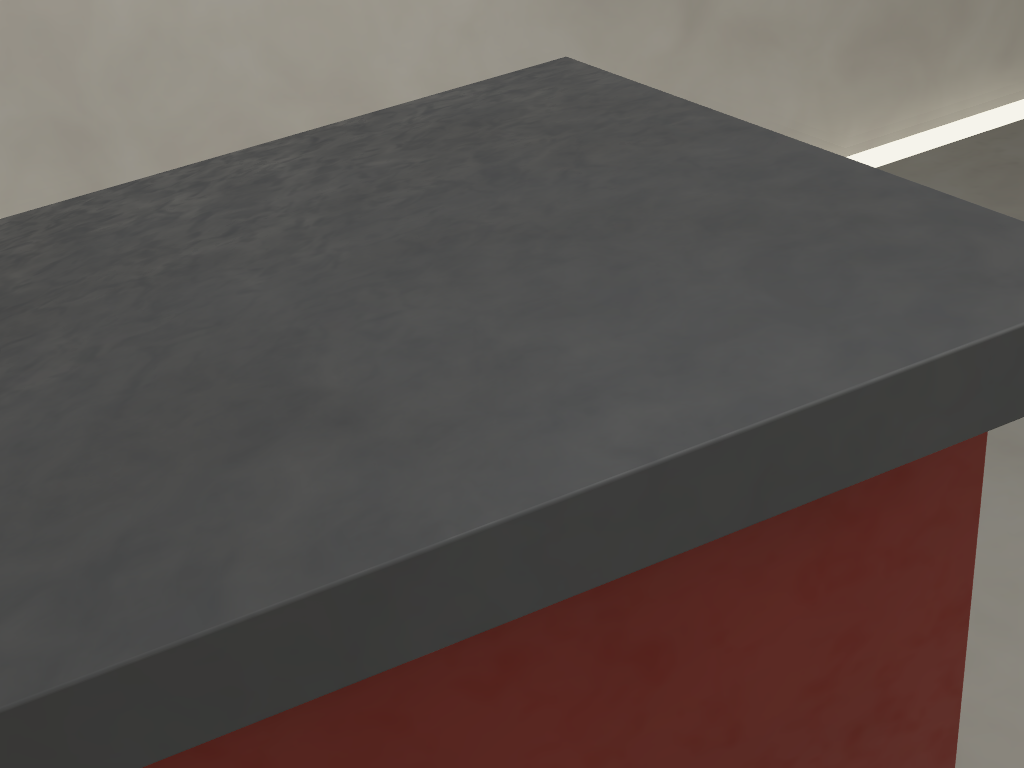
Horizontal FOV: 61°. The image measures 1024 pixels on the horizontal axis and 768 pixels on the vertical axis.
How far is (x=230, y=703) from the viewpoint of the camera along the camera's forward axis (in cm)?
38.2

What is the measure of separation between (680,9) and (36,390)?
2341 mm

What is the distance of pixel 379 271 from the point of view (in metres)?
0.655

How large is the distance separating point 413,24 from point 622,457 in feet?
7.111

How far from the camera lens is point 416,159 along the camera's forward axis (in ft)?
2.914

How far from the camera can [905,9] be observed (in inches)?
107.47

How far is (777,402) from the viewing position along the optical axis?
16.32 inches

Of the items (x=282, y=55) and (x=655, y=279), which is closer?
(x=655, y=279)

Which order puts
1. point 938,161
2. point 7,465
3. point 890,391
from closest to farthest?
point 890,391, point 7,465, point 938,161

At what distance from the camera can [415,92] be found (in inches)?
94.00

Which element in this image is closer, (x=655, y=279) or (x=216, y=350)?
(x=655, y=279)

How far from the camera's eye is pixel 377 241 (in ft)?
2.329

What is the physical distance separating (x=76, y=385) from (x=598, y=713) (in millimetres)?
408

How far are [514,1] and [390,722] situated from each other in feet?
7.346

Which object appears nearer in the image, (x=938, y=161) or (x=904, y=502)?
(x=904, y=502)

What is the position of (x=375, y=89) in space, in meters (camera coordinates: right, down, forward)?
(-0.368, -0.794, 2.352)

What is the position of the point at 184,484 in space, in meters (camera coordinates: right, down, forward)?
(-0.173, 0.053, 0.460)

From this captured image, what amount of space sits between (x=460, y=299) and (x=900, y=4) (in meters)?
2.714

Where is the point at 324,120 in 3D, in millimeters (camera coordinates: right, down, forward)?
(-505, -709, 2348)

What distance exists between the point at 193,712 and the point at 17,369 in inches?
14.77

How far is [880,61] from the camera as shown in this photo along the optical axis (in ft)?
9.138

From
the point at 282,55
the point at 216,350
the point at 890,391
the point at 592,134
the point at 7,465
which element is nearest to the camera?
the point at 890,391

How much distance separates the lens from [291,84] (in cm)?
228.2
